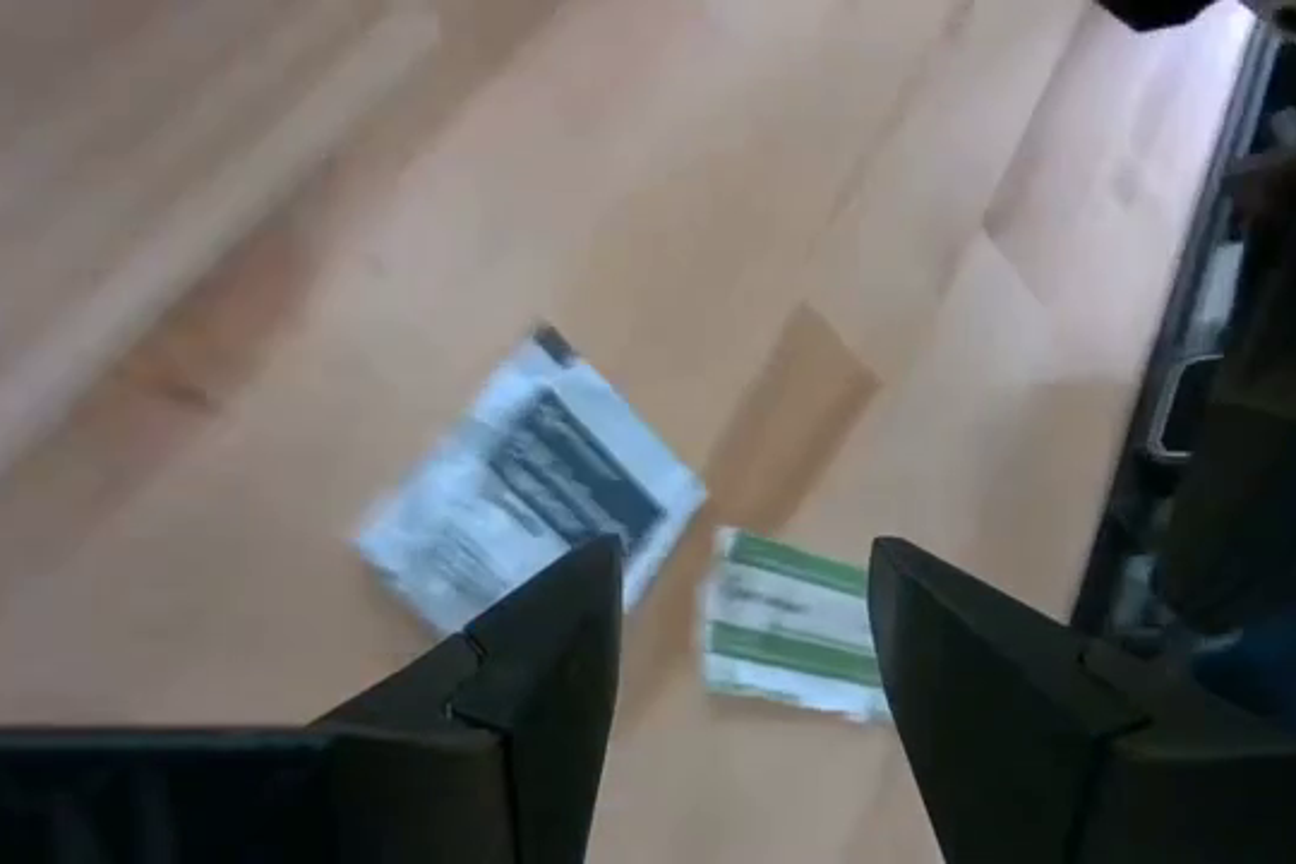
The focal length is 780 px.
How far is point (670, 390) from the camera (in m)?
0.17
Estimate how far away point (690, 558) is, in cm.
16.5
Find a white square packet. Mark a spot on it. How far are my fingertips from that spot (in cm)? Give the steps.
Where the fingertips would meet: at (744, 574), depth: about 11.0 cm
White square packet: at (529, 488), depth: about 14.4 cm
Ahead = object depth - fingertip depth = 14.4 - 11.0 = 3.4 cm
Right of the fingertips: about -3.7 cm
Down from the fingertips: about -1.0 cm
Total distance = sqrt(ahead^2 + right^2 + down^2) = sqrt(3.4^2 + (-3.7)^2 + (-1.0)^2) = 5.1 cm
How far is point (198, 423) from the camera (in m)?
0.12
